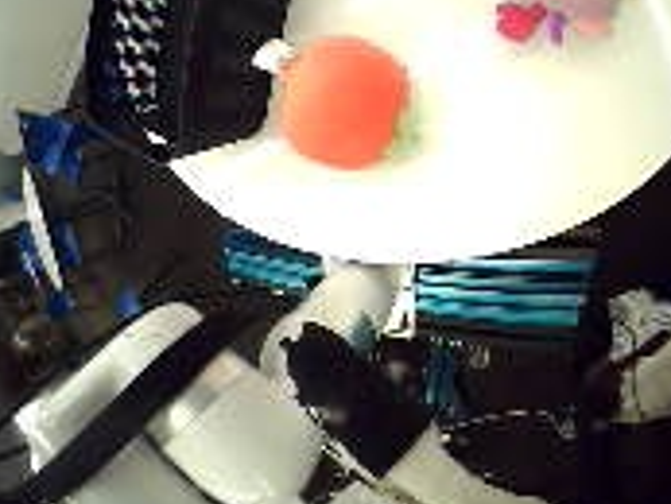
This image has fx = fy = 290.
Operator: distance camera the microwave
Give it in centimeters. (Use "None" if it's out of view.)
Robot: None
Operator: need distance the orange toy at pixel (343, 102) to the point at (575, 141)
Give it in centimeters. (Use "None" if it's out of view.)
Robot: 21.6 centimeters
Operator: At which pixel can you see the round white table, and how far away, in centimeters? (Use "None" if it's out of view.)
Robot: (486, 188), 26.3 centimeters
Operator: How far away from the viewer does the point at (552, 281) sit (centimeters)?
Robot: 33.1 centimeters
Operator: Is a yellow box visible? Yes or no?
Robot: no
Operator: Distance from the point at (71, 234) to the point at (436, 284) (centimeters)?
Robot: 311.2 centimeters
